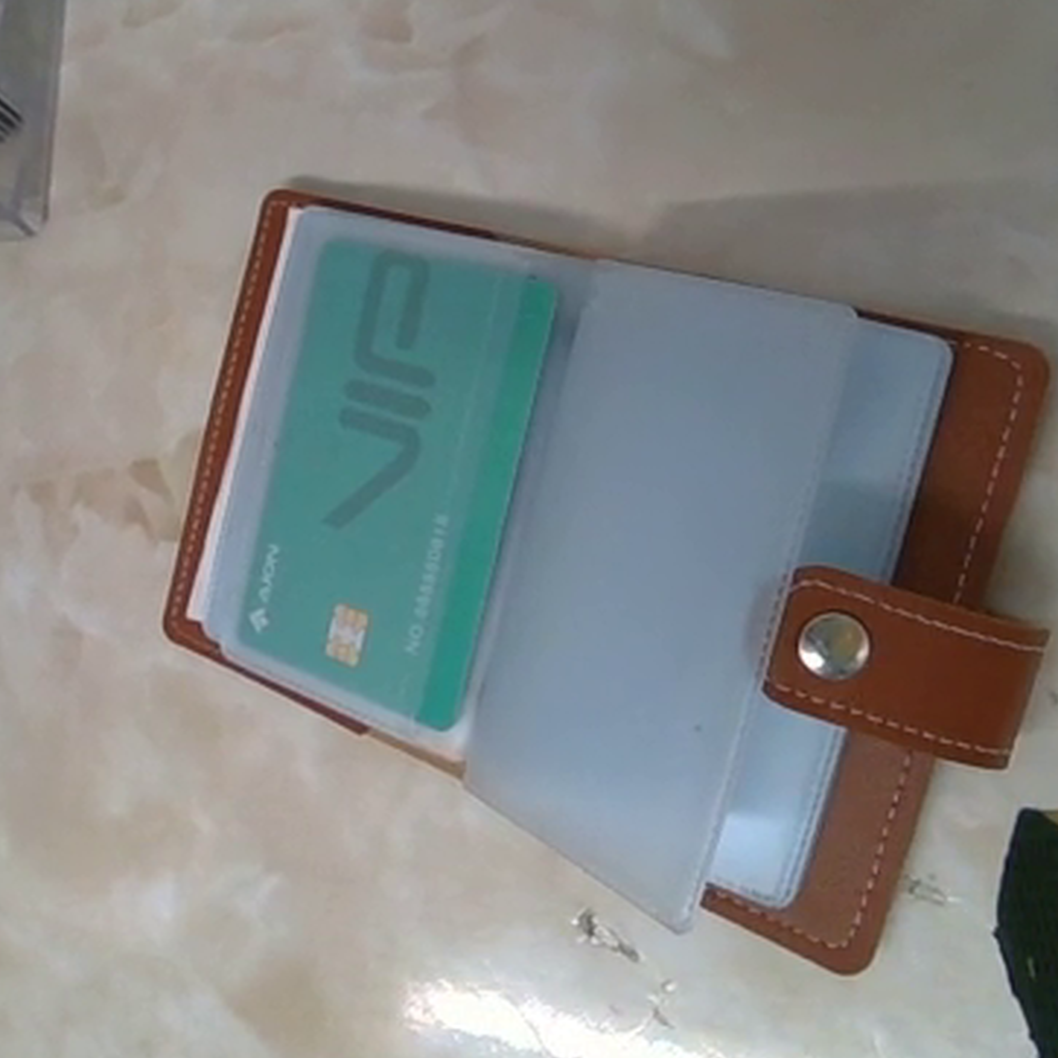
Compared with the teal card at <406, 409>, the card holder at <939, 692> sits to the right in the photo.
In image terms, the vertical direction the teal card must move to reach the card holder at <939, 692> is down.
